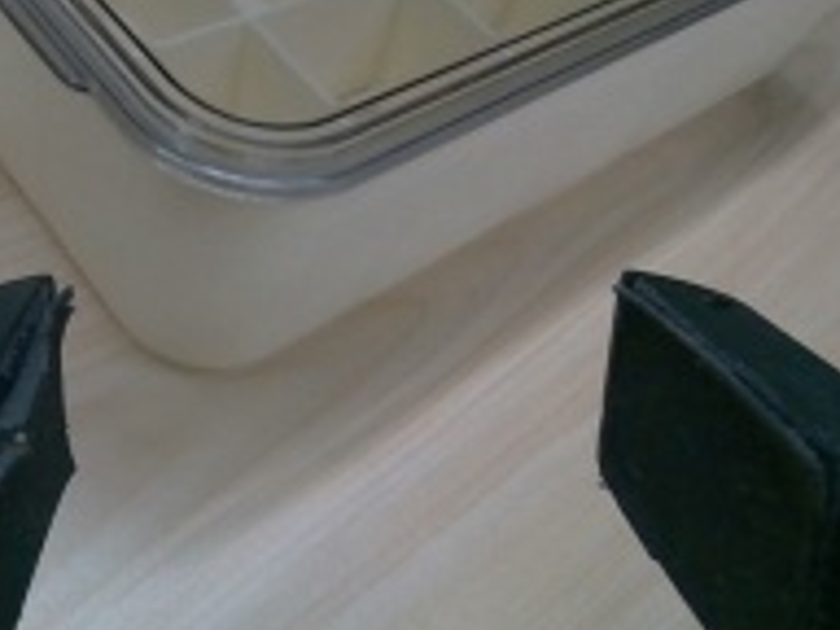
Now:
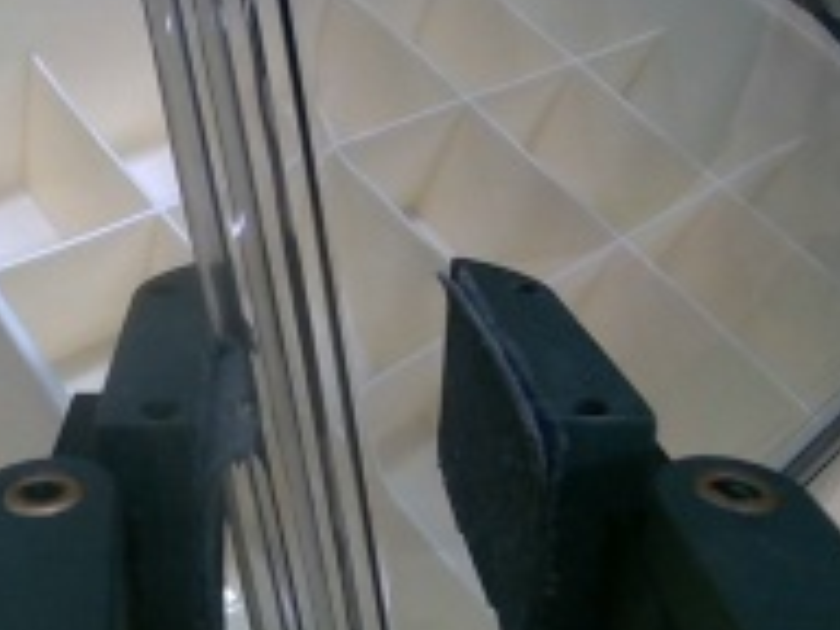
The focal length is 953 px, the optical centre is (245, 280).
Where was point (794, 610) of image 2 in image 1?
on the gripper
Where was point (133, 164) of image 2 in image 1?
out of view
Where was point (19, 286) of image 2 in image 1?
out of view
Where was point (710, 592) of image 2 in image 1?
on the gripper
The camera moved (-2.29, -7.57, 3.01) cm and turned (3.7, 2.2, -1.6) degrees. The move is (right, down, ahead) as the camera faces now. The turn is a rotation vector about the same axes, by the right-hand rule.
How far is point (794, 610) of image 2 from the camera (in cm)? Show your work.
In image 1: it moves with the camera, so can't triangulate
Depth by eye ≈ 5.9 cm
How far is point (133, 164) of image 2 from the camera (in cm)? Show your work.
In image 1: out of view, so can't triangulate
Depth by eye ≈ 30.0 cm
